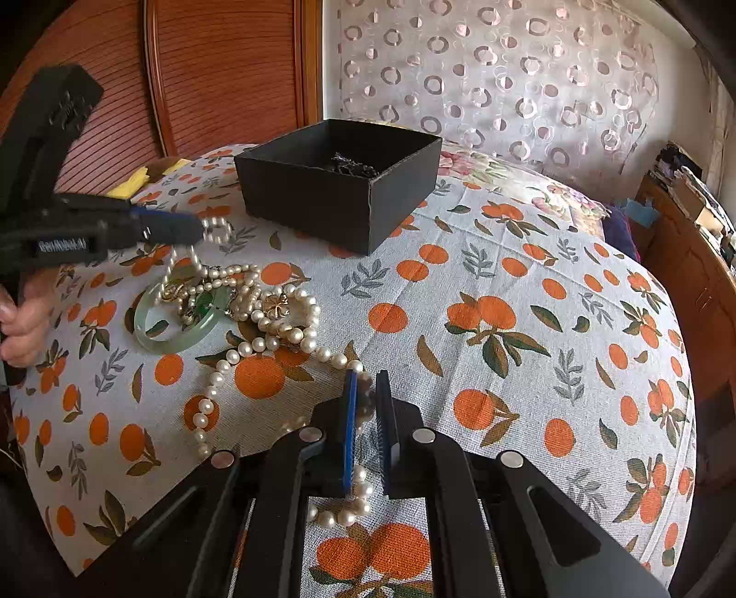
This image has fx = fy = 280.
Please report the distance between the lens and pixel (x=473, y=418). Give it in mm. Looking through the camera, pixel (x=473, y=418) is about 120 mm away.
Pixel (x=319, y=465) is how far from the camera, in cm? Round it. From the viewpoint of this photo, pixel (x=319, y=465) is 7 cm away.
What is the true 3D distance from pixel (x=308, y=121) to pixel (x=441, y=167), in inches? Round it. Measured in 3D, the distance from pixel (x=308, y=121) to pixel (x=441, y=167) is 30 in.
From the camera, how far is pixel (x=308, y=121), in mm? Along the camera's viewing axis, pixel (x=308, y=121) is 1185 mm out.
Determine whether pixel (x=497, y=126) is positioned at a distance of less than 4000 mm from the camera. Yes.
